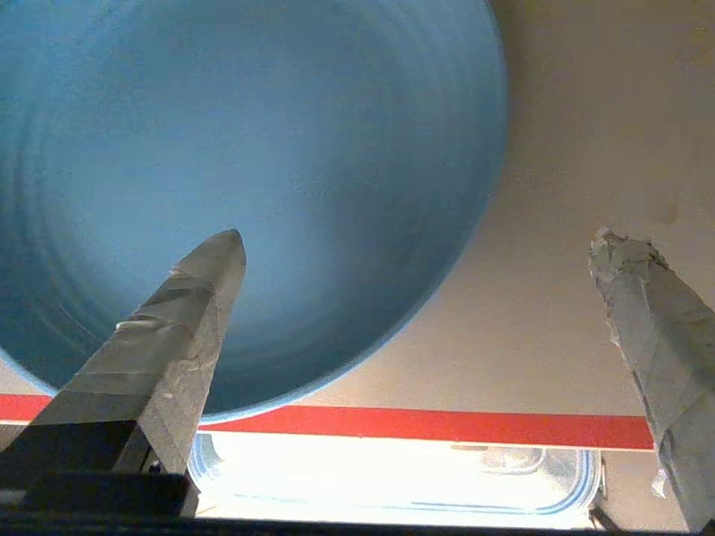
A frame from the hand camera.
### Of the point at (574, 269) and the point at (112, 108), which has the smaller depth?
Should be the point at (574, 269).

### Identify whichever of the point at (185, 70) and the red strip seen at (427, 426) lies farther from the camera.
I'd go with the point at (185, 70).

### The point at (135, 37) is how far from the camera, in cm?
About 20.6 cm from the camera.

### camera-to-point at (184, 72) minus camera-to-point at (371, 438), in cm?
About 4.3 cm further away.

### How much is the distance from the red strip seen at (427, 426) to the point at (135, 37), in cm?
It's about 19.6 cm.

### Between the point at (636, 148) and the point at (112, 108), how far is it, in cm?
20.3 cm

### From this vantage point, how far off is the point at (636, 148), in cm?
Estimated at 15.5 cm.

